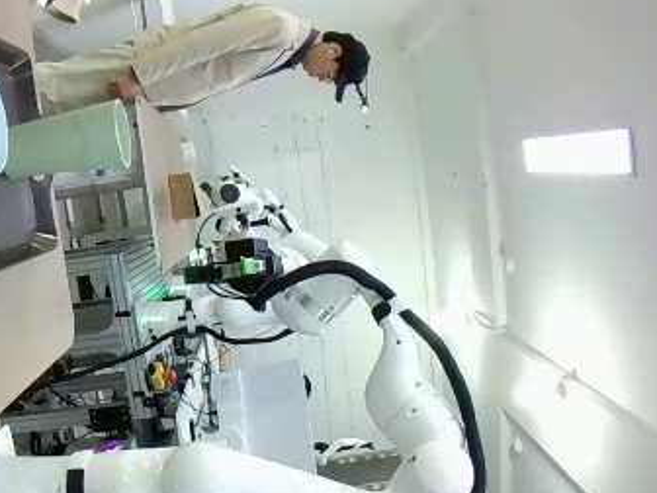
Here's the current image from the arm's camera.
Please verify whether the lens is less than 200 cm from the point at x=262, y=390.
no
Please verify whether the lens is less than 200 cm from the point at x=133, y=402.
no
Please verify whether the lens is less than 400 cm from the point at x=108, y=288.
yes
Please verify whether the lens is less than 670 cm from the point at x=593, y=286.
yes
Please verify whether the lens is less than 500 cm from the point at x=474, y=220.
yes
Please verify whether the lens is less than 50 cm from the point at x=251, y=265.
no
